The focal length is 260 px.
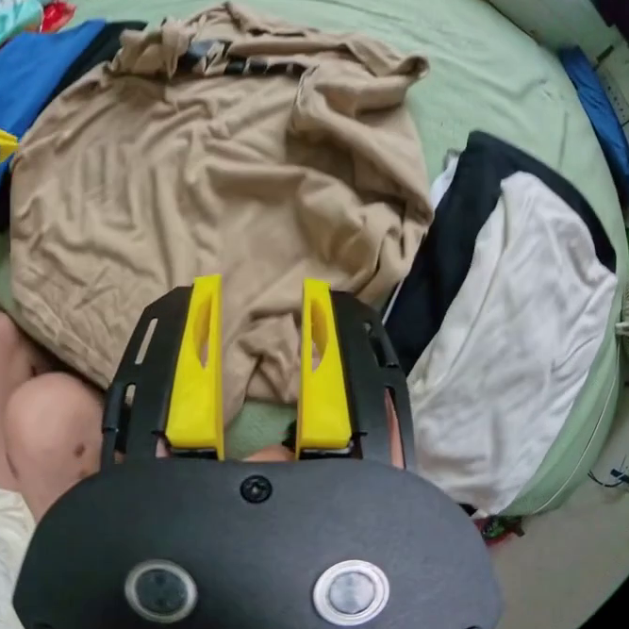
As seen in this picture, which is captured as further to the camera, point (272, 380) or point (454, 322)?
point (272, 380)

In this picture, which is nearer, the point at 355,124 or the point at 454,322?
the point at 454,322

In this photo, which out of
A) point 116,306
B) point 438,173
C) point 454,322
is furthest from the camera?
point 438,173

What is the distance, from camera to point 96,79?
188 millimetres

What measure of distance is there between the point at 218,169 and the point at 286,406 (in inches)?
10.87

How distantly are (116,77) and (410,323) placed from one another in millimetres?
507

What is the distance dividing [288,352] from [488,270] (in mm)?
202

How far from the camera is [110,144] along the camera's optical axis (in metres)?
0.228

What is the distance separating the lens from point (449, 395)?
195 millimetres

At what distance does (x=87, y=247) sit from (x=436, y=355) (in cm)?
38.1

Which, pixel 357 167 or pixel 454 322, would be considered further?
pixel 357 167

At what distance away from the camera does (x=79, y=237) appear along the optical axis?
0.736 ft

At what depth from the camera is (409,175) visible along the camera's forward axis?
25.8 cm

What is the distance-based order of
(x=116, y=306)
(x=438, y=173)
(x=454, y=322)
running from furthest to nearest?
(x=438, y=173)
(x=116, y=306)
(x=454, y=322)

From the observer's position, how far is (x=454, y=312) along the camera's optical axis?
0.200 metres

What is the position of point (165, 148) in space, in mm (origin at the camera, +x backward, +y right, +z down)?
(-244, -176, -203)

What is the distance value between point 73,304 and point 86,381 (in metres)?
0.099

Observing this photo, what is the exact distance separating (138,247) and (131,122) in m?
0.188

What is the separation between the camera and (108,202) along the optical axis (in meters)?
0.233

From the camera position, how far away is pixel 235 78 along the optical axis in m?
0.261

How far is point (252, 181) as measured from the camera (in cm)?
26.4

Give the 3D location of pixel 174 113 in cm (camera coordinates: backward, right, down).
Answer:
(-24.5, -17.2, -26.1)

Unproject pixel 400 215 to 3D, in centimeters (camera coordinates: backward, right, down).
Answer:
(-28.0, 10.0, -10.9)
